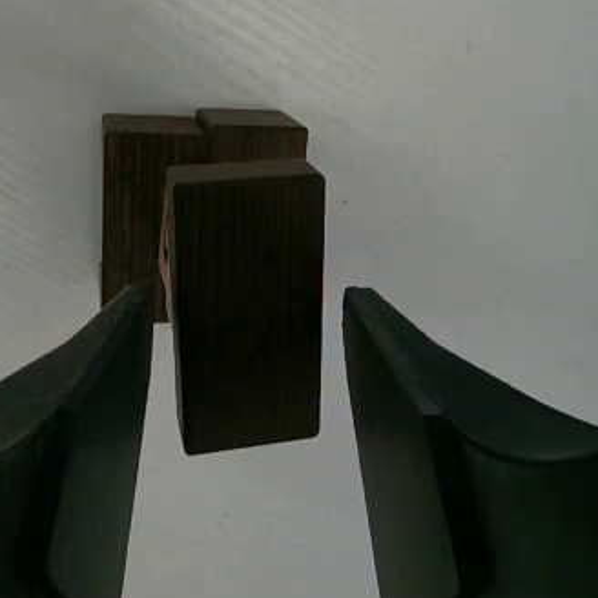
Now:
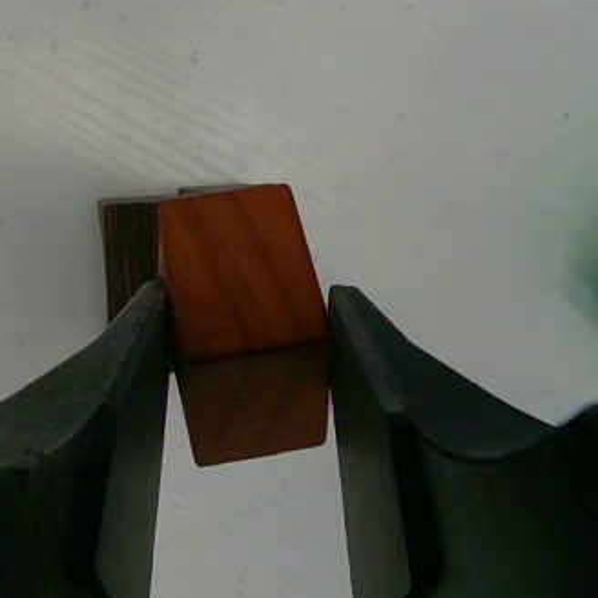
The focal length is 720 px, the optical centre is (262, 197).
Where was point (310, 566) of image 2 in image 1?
[298, 509]
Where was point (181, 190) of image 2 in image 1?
[200, 112]
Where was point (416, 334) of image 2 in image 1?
[445, 291]
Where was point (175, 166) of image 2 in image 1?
[197, 82]
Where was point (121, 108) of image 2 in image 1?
[137, 7]
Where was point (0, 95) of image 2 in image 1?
out of view
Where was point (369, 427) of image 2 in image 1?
on the gripper
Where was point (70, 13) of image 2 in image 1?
out of view
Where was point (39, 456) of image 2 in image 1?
on the gripper
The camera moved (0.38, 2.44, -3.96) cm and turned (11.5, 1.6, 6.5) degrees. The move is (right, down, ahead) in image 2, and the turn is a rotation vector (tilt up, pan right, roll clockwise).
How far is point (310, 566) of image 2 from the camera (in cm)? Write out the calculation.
Match in image 1: (298, 509)
Lens distortion: small
Corrected for the turn = (298, 509) rotated by (-11.5, -1.6, -6.5) degrees = (329, 693)
Shift in y = 693 - 566 = 127 px
Pixels from centre = 693 - 197 = 496 px
Depth = (focal length * move down - pixels from centre * move ahead) / shift = (720 * 2.44 - 496 * (-3.96)) / 127 = (1756.8 - (-1964.16)) / 127 = 3720.96 / 127 = 29.3 cm
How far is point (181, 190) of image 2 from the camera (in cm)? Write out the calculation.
Match in image 1: (200, 112)
Lens distortion: small
Corrected for the turn = (200, 112) rotated by (-11.5, -1.6, -6.5) degrees = (179, 265)
Shift in y = 265 - 190 = 75 px
Pixels from centre = 265 - 197 = 68 px
Depth = (focal length * move down - pixels from centre * move ahead) / shift = (720 * 2.44 - 68 * (-3.96)) / 75 = (1756.8 - (-269.28)) / 75 = 2026.08 / 75 = 27.0 cm
